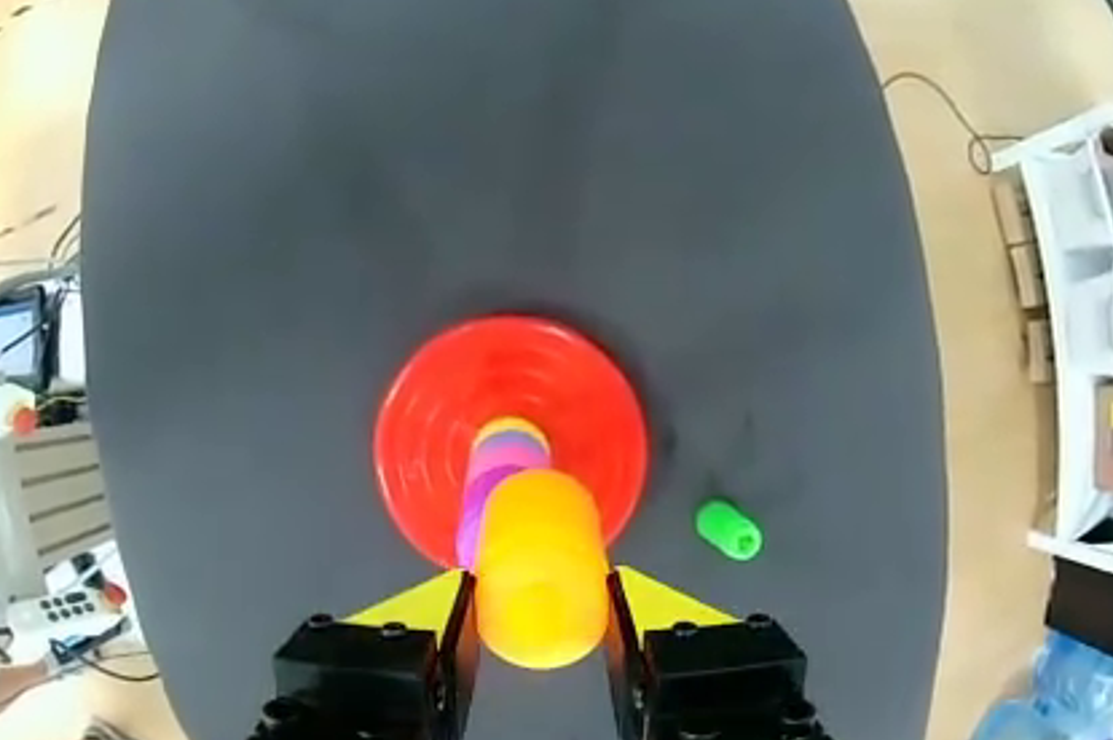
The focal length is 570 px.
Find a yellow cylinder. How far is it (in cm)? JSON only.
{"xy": [543, 604], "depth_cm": 10.2}
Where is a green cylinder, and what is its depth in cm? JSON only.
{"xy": [728, 529], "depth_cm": 33.6}
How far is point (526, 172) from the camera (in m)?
0.36
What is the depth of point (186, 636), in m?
0.34
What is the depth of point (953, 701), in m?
1.19
